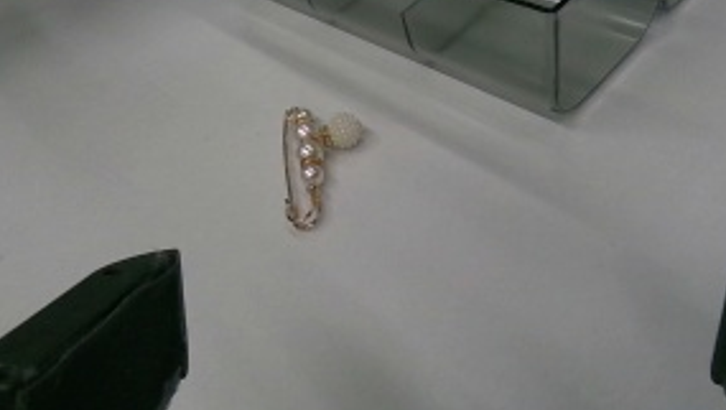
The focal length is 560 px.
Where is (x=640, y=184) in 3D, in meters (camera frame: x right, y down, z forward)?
(0.079, -0.006, 0.153)

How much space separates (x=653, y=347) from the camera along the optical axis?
0.412 ft

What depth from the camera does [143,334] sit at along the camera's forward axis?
0.077 meters

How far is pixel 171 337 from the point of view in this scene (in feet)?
0.279

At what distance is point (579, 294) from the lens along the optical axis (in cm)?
13.9

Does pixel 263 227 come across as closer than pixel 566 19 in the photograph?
No

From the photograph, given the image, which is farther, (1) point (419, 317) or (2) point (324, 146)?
(2) point (324, 146)

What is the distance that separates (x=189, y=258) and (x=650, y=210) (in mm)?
142

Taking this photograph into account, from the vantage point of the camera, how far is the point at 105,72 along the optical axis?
276 mm

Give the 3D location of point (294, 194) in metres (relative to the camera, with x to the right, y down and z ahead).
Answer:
(-0.023, -0.003, 0.189)

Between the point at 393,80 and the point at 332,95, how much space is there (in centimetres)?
2.4

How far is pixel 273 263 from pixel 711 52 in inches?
6.15

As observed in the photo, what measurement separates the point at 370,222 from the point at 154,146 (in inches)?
4.23

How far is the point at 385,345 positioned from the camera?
0.146m

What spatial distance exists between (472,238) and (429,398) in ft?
0.157

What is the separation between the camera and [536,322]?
13.8 cm

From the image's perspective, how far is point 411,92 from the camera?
203mm

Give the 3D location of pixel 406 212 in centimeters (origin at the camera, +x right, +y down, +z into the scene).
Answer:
(1.4, 0.3, 17.1)

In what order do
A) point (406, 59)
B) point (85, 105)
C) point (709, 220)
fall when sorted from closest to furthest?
point (709, 220) → point (406, 59) → point (85, 105)

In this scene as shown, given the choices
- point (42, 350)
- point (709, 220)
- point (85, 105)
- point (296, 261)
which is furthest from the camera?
point (85, 105)

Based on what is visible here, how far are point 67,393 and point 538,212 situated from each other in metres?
0.128

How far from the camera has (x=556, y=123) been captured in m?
0.175

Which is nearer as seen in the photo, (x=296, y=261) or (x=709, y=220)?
(x=709, y=220)
